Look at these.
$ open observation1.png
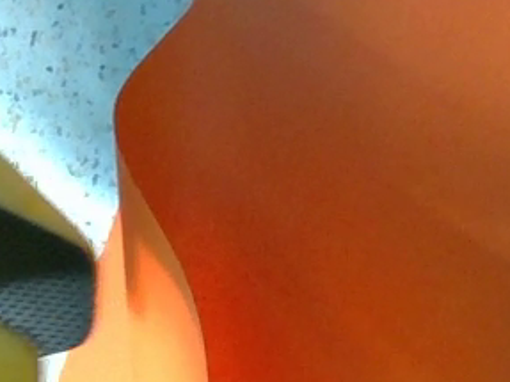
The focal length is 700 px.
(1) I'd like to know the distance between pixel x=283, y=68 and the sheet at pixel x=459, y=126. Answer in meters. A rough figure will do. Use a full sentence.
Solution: The sheet at pixel x=459, y=126 lies at a distance from pixel x=283, y=68 of about 0.04 meters.
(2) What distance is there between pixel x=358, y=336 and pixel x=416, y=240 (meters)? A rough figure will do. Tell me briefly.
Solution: As the crow flies, pixel x=358, y=336 to pixel x=416, y=240 is 0.02 meters.
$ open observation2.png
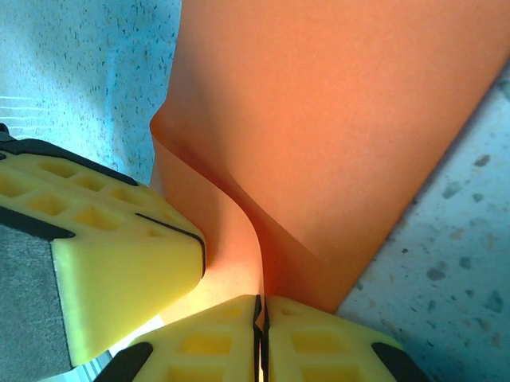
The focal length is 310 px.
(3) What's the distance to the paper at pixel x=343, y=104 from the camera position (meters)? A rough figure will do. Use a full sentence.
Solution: From the viewpoint of this photo, the paper at pixel x=343, y=104 is 0.07 meters away.
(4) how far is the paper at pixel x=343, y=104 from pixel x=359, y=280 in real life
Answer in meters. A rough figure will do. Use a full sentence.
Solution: From pixel x=359, y=280 to the paper at pixel x=343, y=104 it is 0.04 meters.
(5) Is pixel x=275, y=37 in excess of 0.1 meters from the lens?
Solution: No
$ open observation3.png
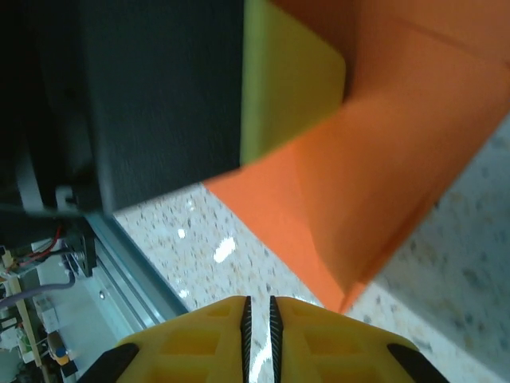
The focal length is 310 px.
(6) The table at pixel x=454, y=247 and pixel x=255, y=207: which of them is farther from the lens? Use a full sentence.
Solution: Of the table at pixel x=454, y=247 and pixel x=255, y=207, the more remote from the camera is pixel x=255, y=207.
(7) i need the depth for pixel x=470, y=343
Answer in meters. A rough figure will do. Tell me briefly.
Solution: Measured from the camera, pixel x=470, y=343 is 0.08 meters away.
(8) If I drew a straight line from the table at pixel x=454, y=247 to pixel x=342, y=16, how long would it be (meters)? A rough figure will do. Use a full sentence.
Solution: Measured in 3D, the distance from the table at pixel x=454, y=247 to pixel x=342, y=16 is 0.07 meters.
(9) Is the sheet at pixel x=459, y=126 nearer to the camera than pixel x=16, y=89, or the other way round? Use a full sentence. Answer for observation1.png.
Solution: Looking at pixel x=16, y=89 and the sheet at pixel x=459, y=126, what sits nearer the lens is the sheet at pixel x=459, y=126.
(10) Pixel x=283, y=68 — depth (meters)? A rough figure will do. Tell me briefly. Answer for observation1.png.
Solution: The z-distance from the camera to pixel x=283, y=68 is 0.12 meters.
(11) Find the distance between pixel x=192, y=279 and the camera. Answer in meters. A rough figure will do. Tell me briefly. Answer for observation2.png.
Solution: The depth of pixel x=192, y=279 is 0.09 meters.
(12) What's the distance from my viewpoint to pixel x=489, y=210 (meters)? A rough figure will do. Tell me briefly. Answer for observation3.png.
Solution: In camera coordinates, pixel x=489, y=210 has a depth of 0.07 meters.
